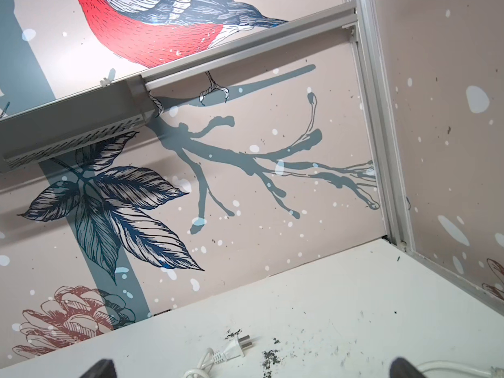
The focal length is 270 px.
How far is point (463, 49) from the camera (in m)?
0.32
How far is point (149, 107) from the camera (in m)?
0.45
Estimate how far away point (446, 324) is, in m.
0.34
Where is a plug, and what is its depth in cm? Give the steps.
Location: (238, 343)
Edges: (213, 353), (251, 341)
Span in pixels = √((251 − 213)² + (353 − 341)²) = 40 px
Real span ≈ 5.8 cm
Distance from the camera = focal length × real span ÷ span in pixels = 270 × 5.8 ÷ 40 = 39.1 cm
